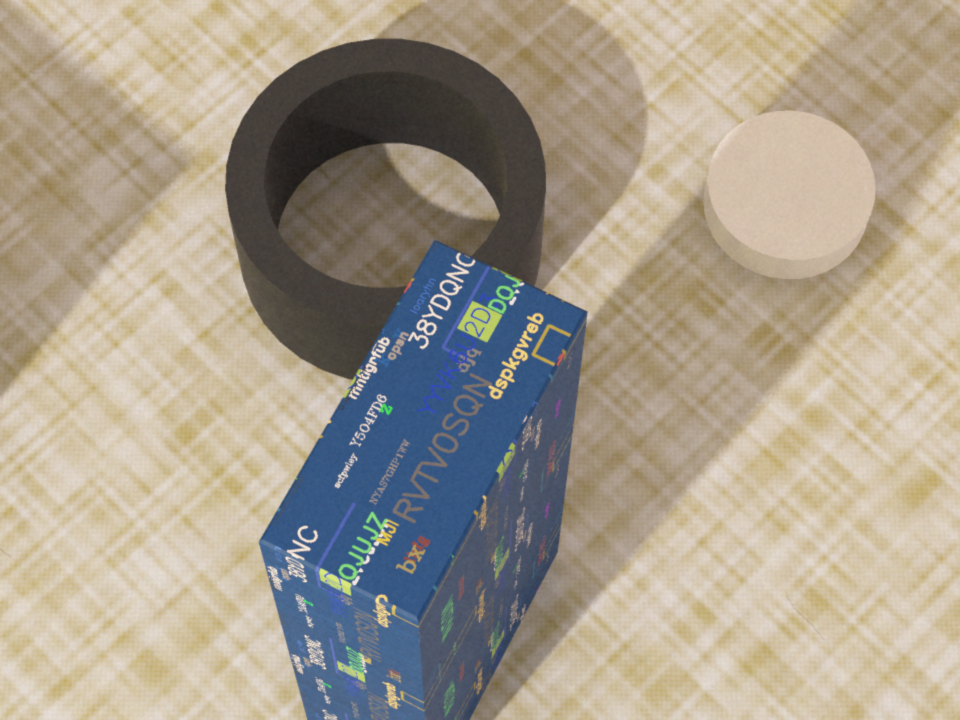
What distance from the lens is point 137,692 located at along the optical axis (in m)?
0.68

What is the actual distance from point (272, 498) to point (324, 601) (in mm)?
185

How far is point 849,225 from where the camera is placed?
0.72m

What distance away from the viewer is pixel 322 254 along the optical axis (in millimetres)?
737

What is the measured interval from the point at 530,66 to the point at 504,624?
0.21m

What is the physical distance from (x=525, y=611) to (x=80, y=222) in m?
0.20

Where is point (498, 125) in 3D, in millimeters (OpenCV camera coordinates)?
(6, -74, 702)

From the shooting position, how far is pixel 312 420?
2.343 ft

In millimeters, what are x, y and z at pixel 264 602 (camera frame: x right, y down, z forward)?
(-67, 75, 691)

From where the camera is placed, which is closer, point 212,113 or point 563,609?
point 563,609

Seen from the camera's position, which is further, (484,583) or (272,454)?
(272,454)

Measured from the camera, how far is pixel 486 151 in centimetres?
72.3

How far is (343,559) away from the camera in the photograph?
50.1 centimetres

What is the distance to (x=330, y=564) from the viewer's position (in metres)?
0.50

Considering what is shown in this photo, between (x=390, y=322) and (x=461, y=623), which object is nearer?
(x=390, y=322)

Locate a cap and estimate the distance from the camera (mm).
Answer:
(788, 194), 730 mm

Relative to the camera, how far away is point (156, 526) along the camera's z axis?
0.70 m

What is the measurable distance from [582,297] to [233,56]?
0.490ft
